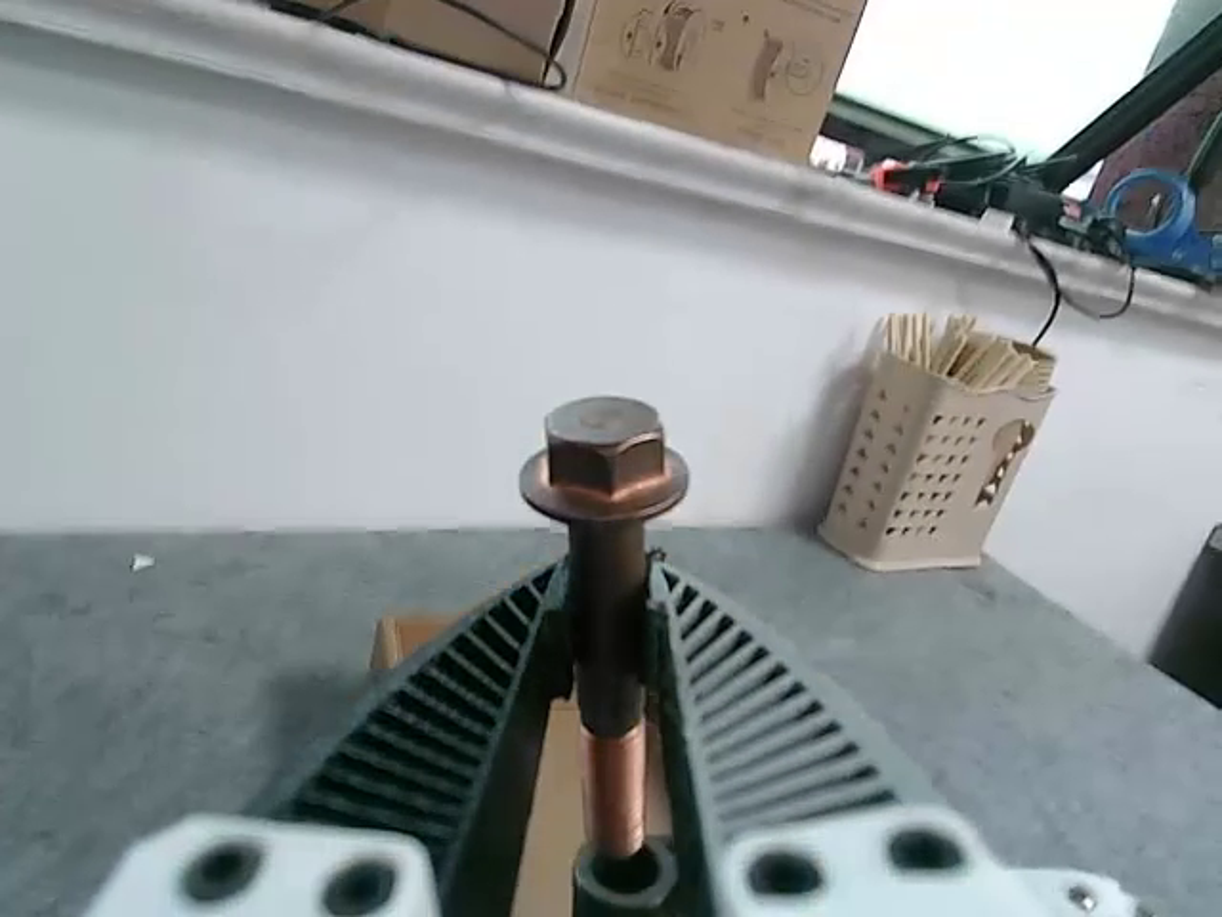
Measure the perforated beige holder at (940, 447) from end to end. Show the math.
Actual size ≈ 16.7 cm
Edge pixels: (900, 568), (962, 385)
Size in pixels = √((962 − 900)² + (568 − 385)²) = 193 px
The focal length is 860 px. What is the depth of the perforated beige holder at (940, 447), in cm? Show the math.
Distance = focal length × actual size / size in pixels = 860 × 16.7 / 193 = 74.4 cm
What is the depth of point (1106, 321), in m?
0.88
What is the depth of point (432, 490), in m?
0.57
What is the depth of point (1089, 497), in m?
0.99
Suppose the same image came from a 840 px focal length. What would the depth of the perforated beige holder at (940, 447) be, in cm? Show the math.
Distance = focal length × actual size / size in pixels = 840 × 16.7 / 193 = 72.7 cm
